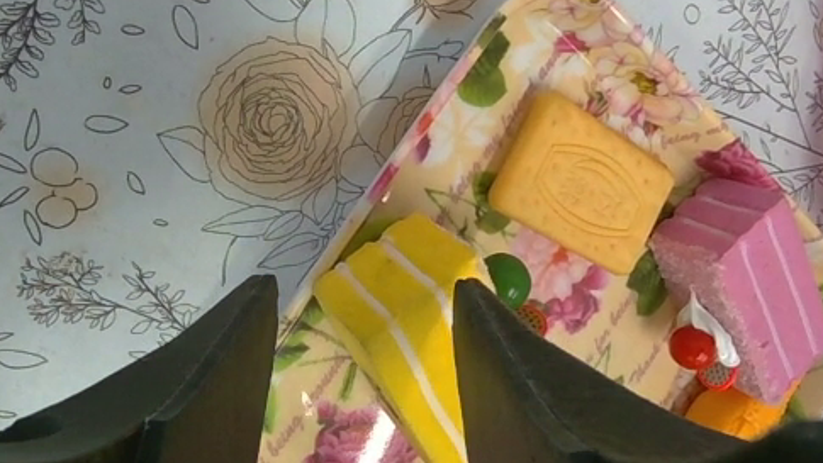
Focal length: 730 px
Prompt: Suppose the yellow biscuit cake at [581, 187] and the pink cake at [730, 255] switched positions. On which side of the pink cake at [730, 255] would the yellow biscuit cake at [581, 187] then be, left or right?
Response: Right.

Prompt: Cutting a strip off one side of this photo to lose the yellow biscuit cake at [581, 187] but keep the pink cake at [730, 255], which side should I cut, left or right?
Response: Left.

